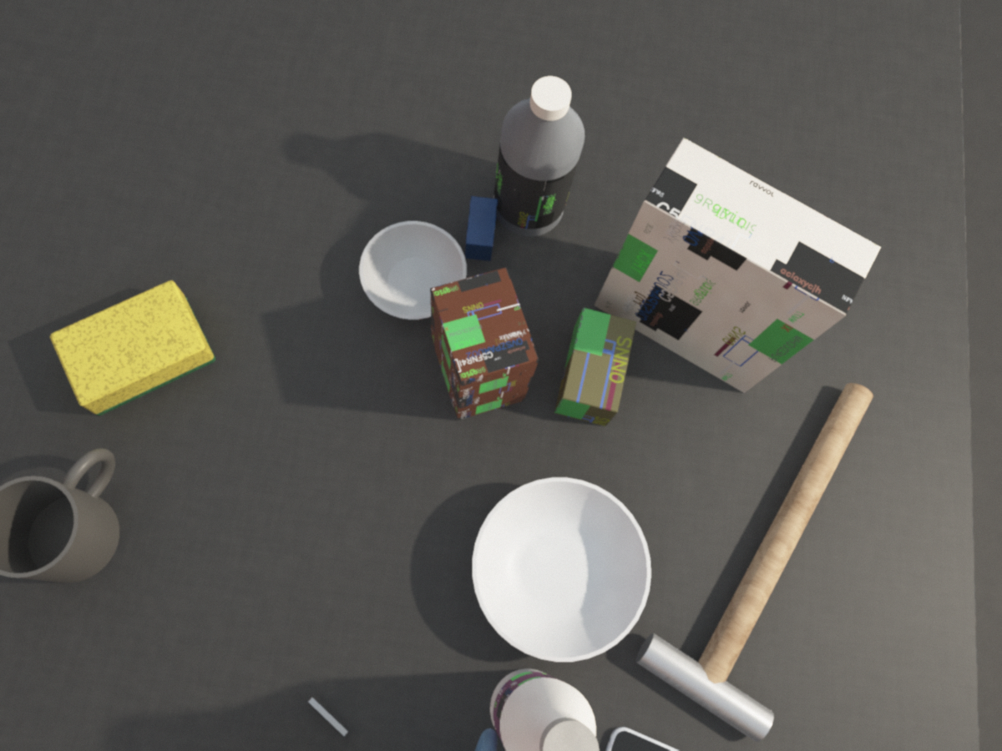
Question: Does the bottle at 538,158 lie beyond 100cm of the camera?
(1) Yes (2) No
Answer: 2

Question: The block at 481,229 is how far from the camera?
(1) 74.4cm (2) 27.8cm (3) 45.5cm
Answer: 1

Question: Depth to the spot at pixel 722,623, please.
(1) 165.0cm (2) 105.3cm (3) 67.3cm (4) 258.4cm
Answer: 3

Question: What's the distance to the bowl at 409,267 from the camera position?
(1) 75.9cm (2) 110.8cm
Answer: 1

